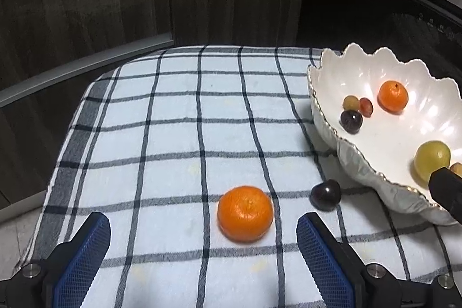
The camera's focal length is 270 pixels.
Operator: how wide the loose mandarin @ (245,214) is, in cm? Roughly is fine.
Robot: About 4 centimeters.
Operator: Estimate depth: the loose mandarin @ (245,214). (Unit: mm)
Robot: About 194 millimeters.
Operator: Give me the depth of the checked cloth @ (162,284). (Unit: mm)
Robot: About 182 millimeters.
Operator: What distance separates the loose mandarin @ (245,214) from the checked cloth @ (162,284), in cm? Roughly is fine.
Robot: About 8 centimeters.
